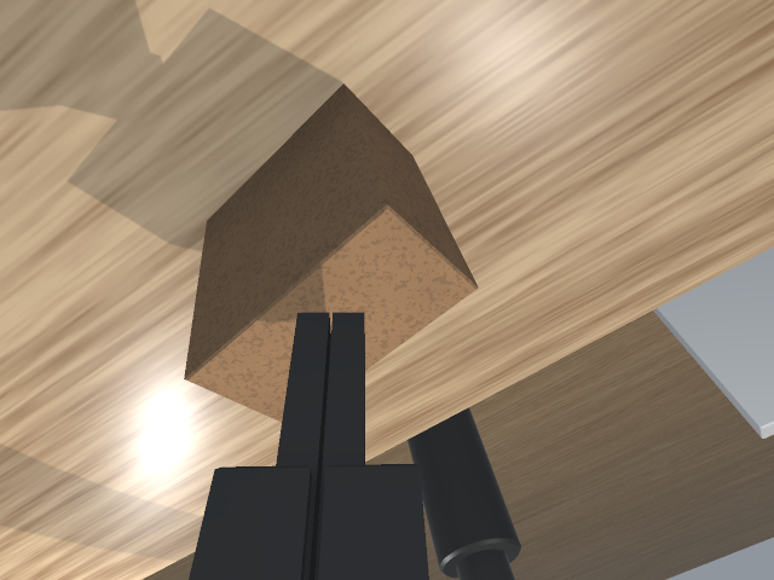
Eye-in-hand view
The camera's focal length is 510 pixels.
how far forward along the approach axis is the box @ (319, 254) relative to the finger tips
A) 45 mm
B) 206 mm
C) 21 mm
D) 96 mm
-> C
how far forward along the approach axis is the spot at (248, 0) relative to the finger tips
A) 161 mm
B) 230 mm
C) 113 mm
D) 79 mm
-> C
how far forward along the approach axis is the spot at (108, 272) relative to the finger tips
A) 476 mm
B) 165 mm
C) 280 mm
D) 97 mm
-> D
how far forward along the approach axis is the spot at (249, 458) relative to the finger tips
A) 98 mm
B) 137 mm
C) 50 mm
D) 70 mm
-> A
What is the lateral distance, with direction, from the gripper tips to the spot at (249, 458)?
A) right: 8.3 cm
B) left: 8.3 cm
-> B
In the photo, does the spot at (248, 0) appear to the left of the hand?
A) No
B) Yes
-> B
